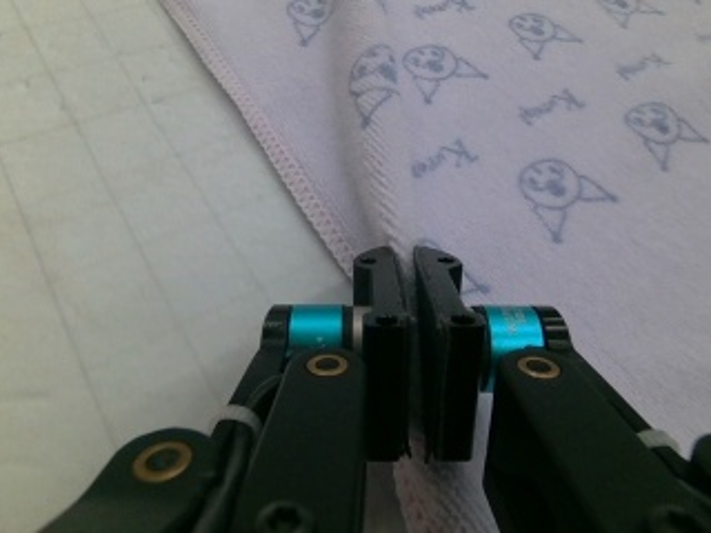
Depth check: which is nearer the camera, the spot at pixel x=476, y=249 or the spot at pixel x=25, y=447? The spot at pixel x=25, y=447, by the look of it.
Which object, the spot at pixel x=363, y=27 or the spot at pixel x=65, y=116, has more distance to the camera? The spot at pixel x=363, y=27.
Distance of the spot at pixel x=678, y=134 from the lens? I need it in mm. The camera is 172 millimetres from the spot at pixel x=678, y=134.
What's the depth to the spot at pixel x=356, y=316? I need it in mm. The depth is 82 millimetres.
